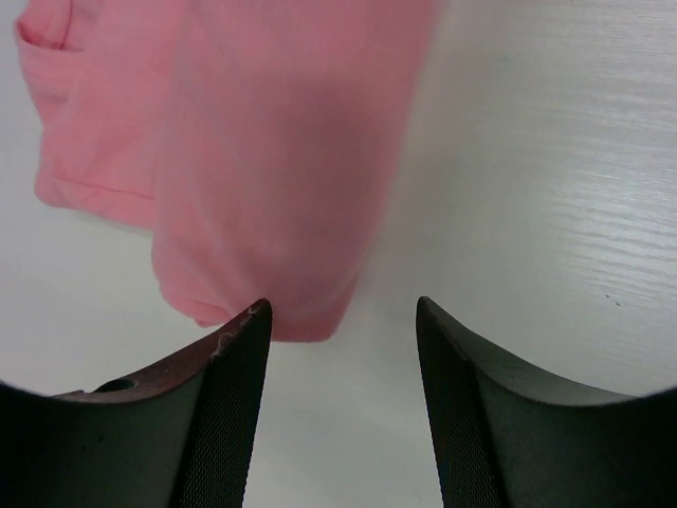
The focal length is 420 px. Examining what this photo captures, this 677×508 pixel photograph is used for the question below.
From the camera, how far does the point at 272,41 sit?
0.400ft

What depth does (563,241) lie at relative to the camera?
157 mm

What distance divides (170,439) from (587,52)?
6.33 inches

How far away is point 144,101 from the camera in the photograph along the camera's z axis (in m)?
0.190

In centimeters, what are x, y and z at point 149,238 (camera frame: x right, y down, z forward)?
(-11.0, -1.0, 23.3)

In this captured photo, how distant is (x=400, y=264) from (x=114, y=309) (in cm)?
19.3

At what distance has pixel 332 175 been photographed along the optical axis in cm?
13.6

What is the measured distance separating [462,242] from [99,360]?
0.261 m

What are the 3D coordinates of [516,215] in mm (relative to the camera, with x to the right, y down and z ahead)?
(67, -16, 160)

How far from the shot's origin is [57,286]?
0.913ft

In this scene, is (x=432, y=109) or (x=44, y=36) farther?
(x=44, y=36)

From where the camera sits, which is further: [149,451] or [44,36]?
[44,36]

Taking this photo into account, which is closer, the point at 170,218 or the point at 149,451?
the point at 149,451

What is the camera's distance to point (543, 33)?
138 millimetres

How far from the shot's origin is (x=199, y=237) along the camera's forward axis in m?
0.155

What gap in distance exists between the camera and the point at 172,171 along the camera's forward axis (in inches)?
6.09

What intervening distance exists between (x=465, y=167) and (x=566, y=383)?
100 mm

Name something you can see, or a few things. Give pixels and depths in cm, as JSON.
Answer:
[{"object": "salmon t-shirt", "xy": [266, 159], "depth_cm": 13.6}]
